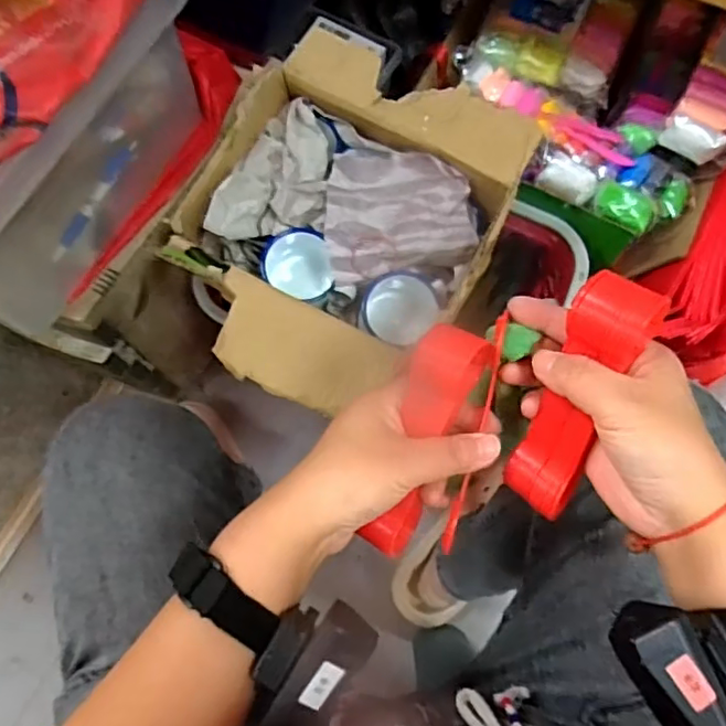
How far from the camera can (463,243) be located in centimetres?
60.6

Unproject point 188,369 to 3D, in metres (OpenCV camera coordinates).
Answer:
(-0.254, 0.009, 0.932)

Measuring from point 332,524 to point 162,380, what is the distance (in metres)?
0.614

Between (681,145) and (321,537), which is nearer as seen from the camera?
(321,537)

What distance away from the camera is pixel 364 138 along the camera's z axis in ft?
2.135

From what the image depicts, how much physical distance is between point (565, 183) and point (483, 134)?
0.551 feet

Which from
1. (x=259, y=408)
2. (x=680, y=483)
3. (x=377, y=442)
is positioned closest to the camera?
(x=680, y=483)

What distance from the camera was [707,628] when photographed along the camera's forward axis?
300 millimetres

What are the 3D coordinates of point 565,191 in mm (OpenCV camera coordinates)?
(226, -191, 715)

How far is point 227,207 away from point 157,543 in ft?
1.061

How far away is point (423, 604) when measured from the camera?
2.718 ft

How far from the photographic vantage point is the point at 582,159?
721 millimetres

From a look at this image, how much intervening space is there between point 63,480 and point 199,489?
0.091m

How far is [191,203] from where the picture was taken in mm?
612

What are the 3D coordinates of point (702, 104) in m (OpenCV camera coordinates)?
(0.372, -0.284, 0.703)

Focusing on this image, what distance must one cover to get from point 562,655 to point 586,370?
0.766ft

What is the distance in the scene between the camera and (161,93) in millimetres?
642

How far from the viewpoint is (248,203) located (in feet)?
2.012

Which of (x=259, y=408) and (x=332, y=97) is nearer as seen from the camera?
(x=332, y=97)

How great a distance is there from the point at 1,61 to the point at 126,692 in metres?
0.436

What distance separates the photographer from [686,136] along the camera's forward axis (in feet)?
2.319

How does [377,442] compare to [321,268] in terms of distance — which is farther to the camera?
[321,268]

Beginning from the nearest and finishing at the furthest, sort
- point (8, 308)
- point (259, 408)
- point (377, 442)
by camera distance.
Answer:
point (377, 442) → point (8, 308) → point (259, 408)
